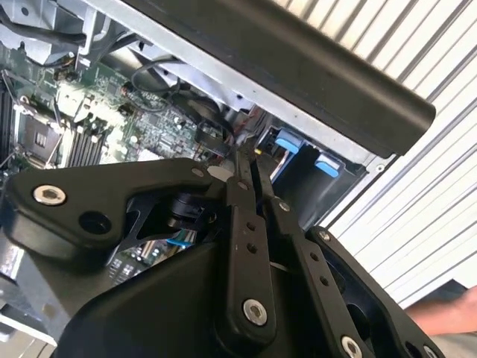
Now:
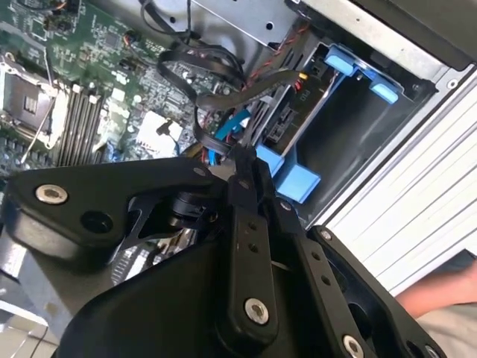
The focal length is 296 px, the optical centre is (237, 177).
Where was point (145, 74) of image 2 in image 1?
[141, 118]
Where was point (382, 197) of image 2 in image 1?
[361, 233]
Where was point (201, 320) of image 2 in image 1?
on the gripper
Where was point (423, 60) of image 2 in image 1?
[354, 149]
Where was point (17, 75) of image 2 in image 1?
[30, 115]
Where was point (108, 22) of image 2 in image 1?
[109, 73]
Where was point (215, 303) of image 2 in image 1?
on the gripper
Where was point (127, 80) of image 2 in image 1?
[125, 123]
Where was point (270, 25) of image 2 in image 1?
[240, 96]
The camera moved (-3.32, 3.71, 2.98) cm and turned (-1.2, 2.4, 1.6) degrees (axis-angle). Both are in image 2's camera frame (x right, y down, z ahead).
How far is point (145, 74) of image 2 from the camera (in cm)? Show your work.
In image 1: (141, 118)
Lens distortion: small
Corrected for the turn = (141, 118) rotated by (1.2, -2.4, -1.6) degrees = (125, 114)
Shift in y = 114 − 74 = 40 px
Pixels from centre = 114 − 177 = -63 px
Depth = (focal length × move down − pixels from centre × move ahead) ÷ shift = (296 × 3.71 − (-63) × 2.98) ÷ 40 = (1098.16 − (-187.74)) ÷ 40 = 1285.9 ÷ 40 = 32.1 cm
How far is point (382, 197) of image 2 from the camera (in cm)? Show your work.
In image 1: (361, 233)
Lens distortion: small
Corrected for the turn = (361, 233) rotated by (1.2, -2.4, -1.6) degrees = (348, 222)
Shift in x = 348 − 382 = -34 px
Pixels from centre = 348 − 237 = 111 px
Depth = (focal length × move right − pixels from centre × move ahead) ÷ shift = (296 × (-3.32) − 111 × 2.98) ÷ (-34) = (-982.72 − 330.78) ÷ (-34) = -1313.5 ÷ (-34) = 38.6 cm
